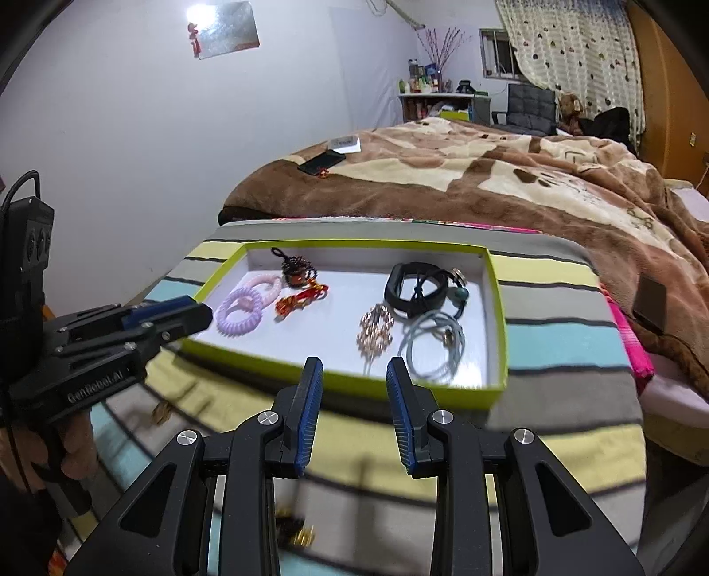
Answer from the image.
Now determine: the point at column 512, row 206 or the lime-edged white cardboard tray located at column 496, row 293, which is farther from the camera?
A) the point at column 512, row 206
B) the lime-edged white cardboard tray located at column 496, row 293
A

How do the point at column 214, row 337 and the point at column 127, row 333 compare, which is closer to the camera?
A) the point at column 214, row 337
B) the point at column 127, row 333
B

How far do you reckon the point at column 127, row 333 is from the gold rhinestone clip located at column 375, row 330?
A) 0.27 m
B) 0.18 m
B

